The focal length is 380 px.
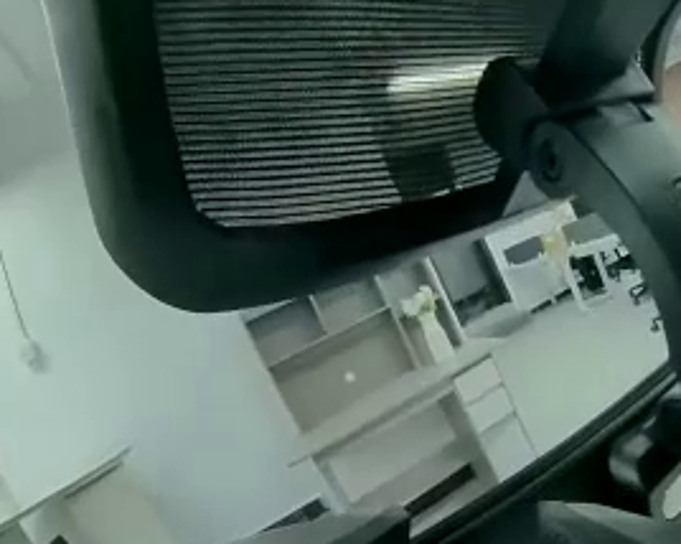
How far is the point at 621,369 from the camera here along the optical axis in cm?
194.4

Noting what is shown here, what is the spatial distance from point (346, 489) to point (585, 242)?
10.469 feet

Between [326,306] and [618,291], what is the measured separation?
3.650 meters

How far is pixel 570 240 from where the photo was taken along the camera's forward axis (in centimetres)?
344.5

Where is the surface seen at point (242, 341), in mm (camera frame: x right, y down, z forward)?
(-434, 296, 1740)

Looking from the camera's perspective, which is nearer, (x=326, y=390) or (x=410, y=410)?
(x=410, y=410)

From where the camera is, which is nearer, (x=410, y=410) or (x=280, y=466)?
(x=410, y=410)

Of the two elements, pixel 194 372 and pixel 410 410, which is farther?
pixel 194 372

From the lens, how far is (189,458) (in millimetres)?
1644

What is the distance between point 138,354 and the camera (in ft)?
5.668

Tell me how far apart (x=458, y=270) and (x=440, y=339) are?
11.840 ft

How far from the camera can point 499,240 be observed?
5013 millimetres

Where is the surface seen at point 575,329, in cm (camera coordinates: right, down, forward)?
(221.8, 52.2, 316.4)

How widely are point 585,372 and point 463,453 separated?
1309 millimetres

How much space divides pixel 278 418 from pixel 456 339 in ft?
3.037

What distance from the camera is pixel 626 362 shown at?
6.536 ft

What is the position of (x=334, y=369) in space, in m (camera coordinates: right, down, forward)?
(-0.042, 0.459, 1.828)

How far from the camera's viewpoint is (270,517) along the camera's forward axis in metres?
1.638

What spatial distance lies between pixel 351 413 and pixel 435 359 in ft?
1.484

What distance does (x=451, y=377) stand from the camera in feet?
4.767

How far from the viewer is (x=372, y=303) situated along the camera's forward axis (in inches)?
72.76
